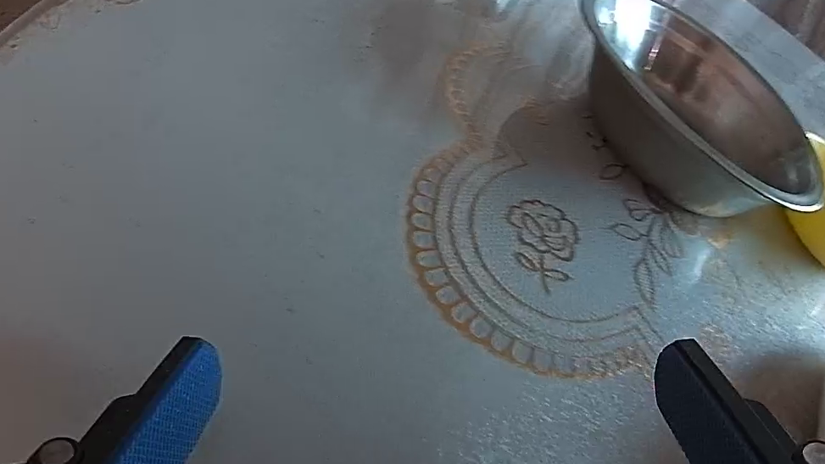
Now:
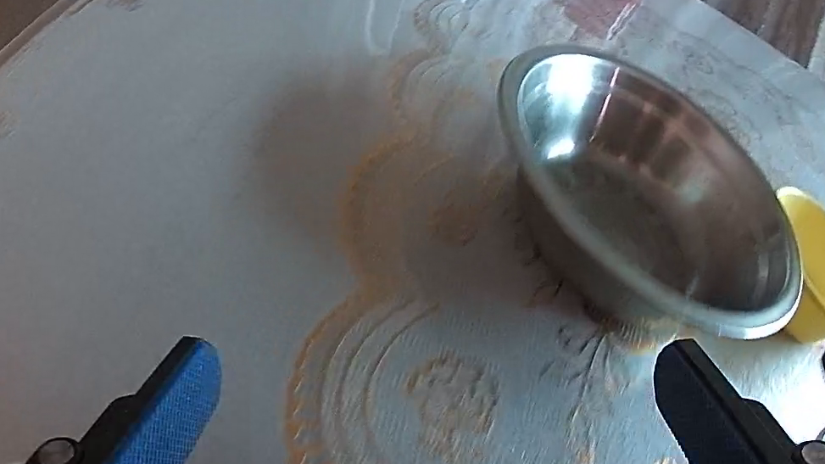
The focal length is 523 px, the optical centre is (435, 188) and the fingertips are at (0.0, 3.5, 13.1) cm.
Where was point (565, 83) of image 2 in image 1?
[626, 18]
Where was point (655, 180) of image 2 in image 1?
[697, 106]
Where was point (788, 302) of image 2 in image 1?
[816, 196]
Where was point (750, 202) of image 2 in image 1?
[779, 129]
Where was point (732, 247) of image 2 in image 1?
[762, 161]
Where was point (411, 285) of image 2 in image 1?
[503, 143]
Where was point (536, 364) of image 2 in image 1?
[606, 221]
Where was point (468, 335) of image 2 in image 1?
[551, 188]
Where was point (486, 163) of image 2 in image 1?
[559, 75]
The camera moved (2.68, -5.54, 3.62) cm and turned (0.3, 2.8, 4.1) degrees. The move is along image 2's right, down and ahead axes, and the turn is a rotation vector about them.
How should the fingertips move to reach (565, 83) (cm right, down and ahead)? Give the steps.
Match in image 1: (626, 18)
Lens distortion: too large to triangulate
Depth ~ 25.2 cm
Right of the camera ~ 6.5 cm
Down from the camera ~ -5.3 cm
Offset = (right, down, depth) - fingertips = (6.5, -5.3, 25.2) - (0.0, 3.5, 13.1) = (6.5, -8.8, 12.1) cm
Between the fingers? no
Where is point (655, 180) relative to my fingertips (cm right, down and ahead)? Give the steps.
Match in image 1: (697, 106)
Lens distortion: too large to triangulate
Depth ~ 26.5 cm
Right of the camera ~ 11.9 cm
Down from the camera ~ -0.5 cm
Offset = (right, down, depth) - fingertips = (11.9, -0.5, 26.5) - (0.0, 3.5, 13.1) = (11.9, -4.0, 13.4) cm
Between the fingers? no
